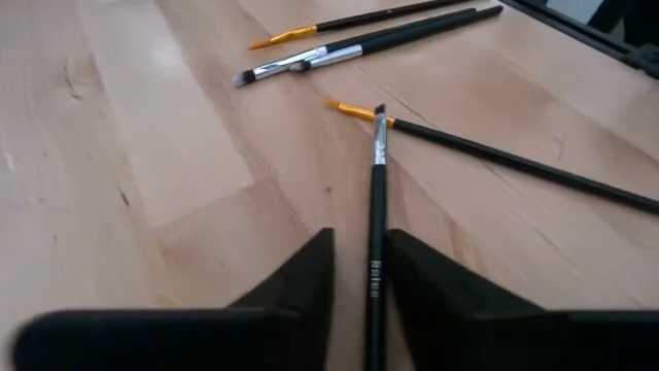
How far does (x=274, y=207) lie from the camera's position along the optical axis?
10.6 cm

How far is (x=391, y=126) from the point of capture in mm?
126

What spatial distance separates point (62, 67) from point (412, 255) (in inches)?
6.59

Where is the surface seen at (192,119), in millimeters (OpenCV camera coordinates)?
(-54, -27, 128)

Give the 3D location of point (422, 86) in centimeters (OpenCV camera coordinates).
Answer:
(3.8, -4.3, 14.0)

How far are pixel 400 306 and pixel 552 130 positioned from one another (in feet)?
0.304

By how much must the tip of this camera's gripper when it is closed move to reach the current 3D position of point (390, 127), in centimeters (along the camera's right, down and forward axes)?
(1.2, -4.2, 1.7)

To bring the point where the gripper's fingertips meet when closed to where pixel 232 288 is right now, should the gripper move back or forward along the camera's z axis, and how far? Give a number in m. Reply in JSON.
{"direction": "back", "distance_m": 0.020}

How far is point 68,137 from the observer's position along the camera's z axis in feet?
0.399

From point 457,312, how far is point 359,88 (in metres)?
0.103

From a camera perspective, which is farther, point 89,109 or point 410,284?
point 89,109

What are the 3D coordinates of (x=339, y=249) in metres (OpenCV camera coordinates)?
(0.002, 0.017, 0.095)

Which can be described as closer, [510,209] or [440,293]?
[440,293]

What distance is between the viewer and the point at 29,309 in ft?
0.286

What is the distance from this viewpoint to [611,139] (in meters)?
0.125

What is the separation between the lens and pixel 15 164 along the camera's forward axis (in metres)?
0.115

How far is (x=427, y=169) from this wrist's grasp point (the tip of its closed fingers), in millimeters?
35

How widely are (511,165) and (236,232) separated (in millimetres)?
96

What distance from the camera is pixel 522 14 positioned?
0.175 metres

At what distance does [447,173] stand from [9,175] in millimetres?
149

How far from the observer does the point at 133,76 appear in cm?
14.2

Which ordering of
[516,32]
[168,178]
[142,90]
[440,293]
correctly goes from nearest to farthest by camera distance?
1. [440,293]
2. [168,178]
3. [142,90]
4. [516,32]

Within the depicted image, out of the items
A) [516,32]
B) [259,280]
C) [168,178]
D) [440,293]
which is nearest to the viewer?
[440,293]

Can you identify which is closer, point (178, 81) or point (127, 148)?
point (127, 148)

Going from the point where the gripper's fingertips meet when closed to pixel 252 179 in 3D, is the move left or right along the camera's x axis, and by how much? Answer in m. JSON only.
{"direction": "left", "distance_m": 0.037}

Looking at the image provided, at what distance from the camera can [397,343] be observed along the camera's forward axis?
0.082 meters

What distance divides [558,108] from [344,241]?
10.7cm
